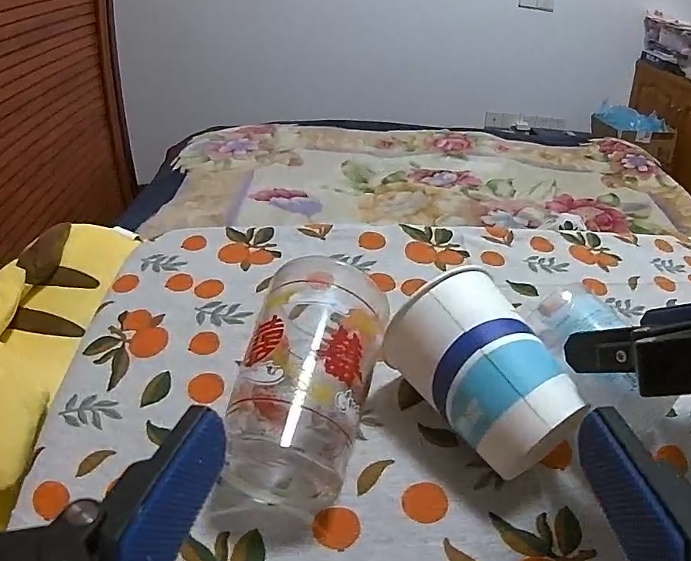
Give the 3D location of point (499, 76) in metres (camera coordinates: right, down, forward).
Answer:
(0.687, -0.947, 1.985)

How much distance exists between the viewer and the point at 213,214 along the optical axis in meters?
0.91

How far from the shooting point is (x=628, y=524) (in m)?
0.07

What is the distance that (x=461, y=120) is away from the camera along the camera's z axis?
214.0cm

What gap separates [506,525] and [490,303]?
10.0 centimetres

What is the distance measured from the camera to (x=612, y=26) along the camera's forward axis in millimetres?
1760

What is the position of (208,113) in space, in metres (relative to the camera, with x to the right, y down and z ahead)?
(-0.652, -0.768, 2.082)

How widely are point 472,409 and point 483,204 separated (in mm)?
879

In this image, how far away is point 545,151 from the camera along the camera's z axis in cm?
128.0

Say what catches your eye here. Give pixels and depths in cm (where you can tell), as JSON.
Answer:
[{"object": "clear blue-labelled cotton-swab tub", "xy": [587, 319]}, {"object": "orange-print cloth", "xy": [408, 550], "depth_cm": 17.4}, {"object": "floral bed cover", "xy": [430, 184], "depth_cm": 107.0}]

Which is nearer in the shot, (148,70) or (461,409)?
(461,409)

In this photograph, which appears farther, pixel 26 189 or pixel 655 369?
pixel 26 189

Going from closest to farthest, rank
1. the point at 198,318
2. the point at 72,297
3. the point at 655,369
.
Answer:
the point at 655,369 → the point at 198,318 → the point at 72,297

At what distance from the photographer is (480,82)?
2.01 meters

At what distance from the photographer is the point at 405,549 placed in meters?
0.17

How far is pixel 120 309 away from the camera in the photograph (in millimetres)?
292

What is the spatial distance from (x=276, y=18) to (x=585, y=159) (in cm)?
138.6

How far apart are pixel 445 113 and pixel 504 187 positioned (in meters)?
1.19
